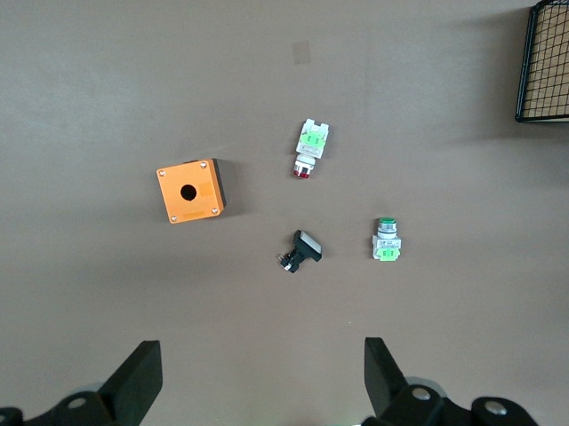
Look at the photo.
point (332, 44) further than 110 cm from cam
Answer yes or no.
No.

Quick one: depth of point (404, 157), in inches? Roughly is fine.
21 in.

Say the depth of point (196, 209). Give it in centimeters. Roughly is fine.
47 cm.

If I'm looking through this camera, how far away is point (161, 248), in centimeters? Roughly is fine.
55 cm.

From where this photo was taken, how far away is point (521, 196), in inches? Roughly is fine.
21 in.

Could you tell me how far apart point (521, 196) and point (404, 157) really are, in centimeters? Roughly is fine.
20 cm.

